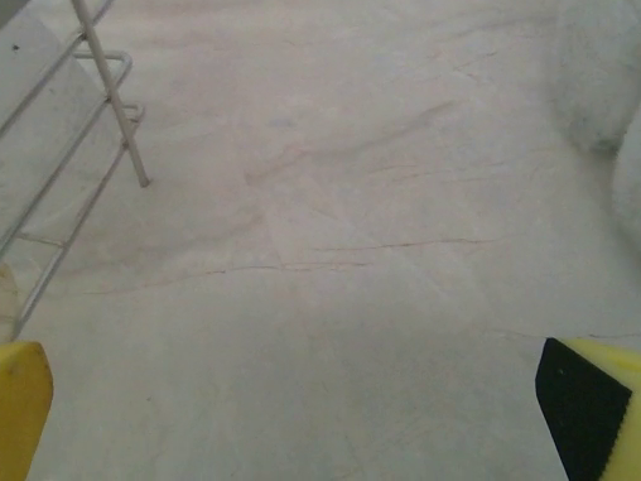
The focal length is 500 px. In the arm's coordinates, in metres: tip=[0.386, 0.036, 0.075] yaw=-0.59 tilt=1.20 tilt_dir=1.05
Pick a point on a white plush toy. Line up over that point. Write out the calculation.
White plush toy: at (626, 71)
Going straight down, the gripper lands at: (337, 451)
Offset right in the image: about 0.104 m
Offset up in the image: about 0.091 m
Image right, in the arm's axes = (cos(yaw), sin(yaw)) = (cos(-0.59), sin(-0.59)) = (0.831, -0.556)
Image up, in the arm's axes = (-sin(yaw), cos(yaw)) = (0.556, 0.831)
Move = offset right * image right + offset up * image up = 0.104 * (0.831, -0.556) + 0.091 * (0.556, 0.831) = (0.137, 0.018) m
Goal = tip + move = (0.386, 0.036) + (0.137, 0.018) = (0.523, 0.054) m
Distance to move = sqrt(0.137^2 + 0.018^2) = 0.138 m
Lined up before moving (within 0.02 m)? 0.138 >= 0.02, so no
